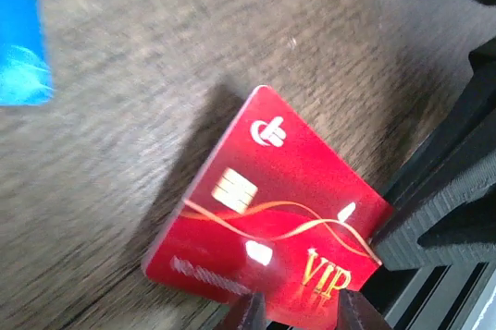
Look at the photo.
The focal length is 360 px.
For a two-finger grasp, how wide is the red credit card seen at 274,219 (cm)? 5.1 cm
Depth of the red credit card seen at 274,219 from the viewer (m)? 0.102 m
